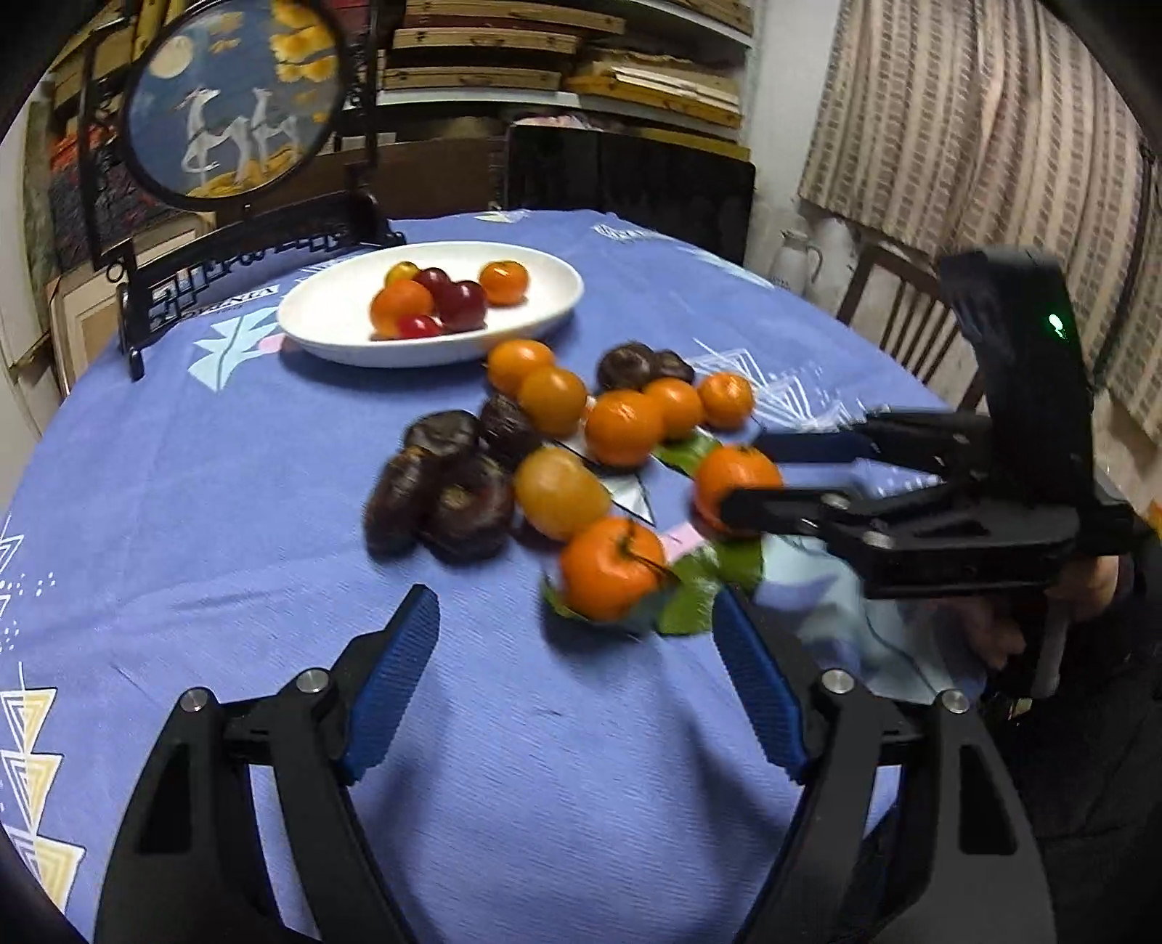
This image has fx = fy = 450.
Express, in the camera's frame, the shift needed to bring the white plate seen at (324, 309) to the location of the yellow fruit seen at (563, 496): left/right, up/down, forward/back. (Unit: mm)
215 millimeters right / 155 millimeters down / 154 millimeters back
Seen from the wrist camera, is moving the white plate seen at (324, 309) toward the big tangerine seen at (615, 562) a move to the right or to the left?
right
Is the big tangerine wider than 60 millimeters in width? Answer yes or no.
no
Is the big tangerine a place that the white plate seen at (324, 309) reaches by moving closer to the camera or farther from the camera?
closer
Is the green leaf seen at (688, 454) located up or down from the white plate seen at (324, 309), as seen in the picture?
down
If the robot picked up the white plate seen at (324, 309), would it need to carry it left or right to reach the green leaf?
right
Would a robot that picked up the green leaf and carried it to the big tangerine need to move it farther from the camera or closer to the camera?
closer
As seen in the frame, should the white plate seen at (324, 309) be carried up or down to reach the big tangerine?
down
